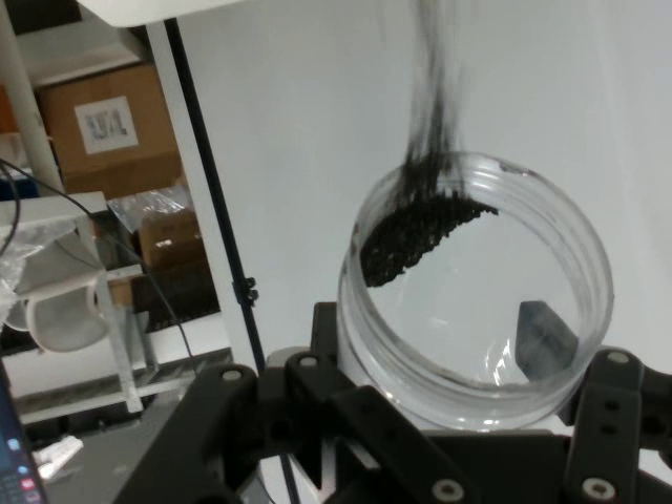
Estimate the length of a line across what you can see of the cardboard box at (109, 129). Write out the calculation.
Actual span ≈ 23.0 cm
Edges: (96, 77), (126, 195)
Span in pixels = √((126 − 96)² + (195 − 77)²) = 122 px
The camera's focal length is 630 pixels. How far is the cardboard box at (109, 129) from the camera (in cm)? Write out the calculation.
Distance = focal length × actual span ÷ span in pixels = 630 × 23.0 ÷ 122 = 118.8 cm
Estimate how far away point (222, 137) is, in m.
1.073
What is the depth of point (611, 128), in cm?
99.1
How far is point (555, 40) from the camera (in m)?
0.980
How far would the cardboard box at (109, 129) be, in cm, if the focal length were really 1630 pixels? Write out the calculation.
Distance = focal length × actual span ÷ span in pixels = 1630 × 23.0 ÷ 122 = 307.3 cm
